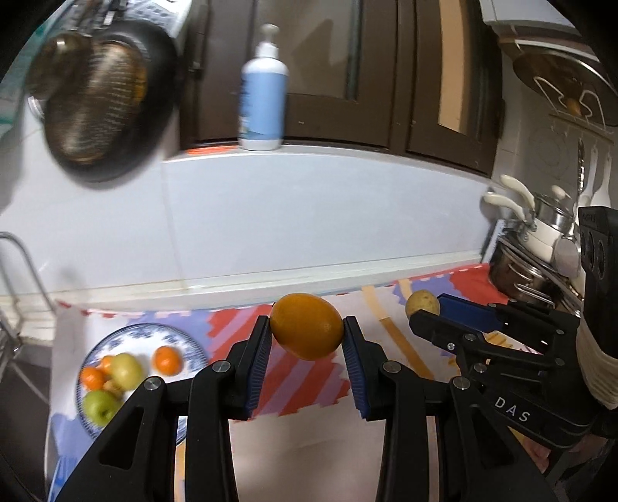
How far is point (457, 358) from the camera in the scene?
0.106m

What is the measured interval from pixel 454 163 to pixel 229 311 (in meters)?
0.574

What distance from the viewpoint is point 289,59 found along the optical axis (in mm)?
278

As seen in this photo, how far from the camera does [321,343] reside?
0.355 feet

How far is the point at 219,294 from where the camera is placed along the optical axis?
36.0 cm

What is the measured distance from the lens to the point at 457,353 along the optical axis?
10.8 cm

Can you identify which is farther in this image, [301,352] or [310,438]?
[310,438]

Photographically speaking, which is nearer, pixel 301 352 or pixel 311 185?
pixel 301 352

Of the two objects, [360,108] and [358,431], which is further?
[360,108]

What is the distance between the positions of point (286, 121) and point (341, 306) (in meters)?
0.321

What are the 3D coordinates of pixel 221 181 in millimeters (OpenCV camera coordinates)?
(-110, -106, 286)

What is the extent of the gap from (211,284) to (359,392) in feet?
1.095

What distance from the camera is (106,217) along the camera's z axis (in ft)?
0.820

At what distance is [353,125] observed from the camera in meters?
0.354

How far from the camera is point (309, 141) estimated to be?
35.2 centimetres

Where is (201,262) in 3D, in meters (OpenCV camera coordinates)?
(-0.160, 0.000, 0.339)

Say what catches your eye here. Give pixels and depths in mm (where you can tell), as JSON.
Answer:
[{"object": "yellowish apple", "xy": [125, 369], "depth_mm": 211}, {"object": "green apple", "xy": [100, 404]}]

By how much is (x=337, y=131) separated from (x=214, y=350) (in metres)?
0.395
